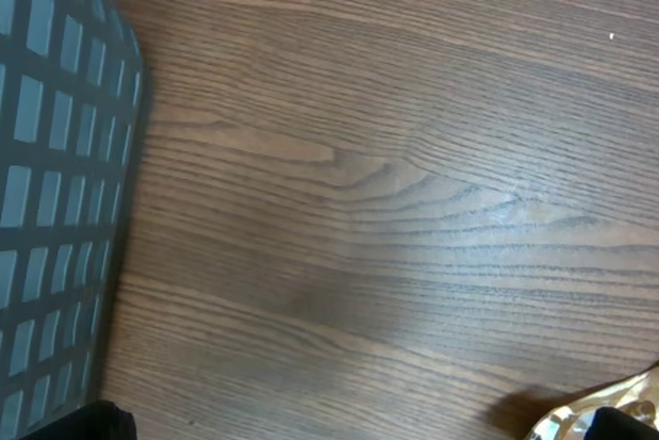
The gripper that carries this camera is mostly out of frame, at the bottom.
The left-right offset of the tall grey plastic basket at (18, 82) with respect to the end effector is 14 centimetres left.
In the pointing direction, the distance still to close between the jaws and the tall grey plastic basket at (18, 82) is 13 centimetres.
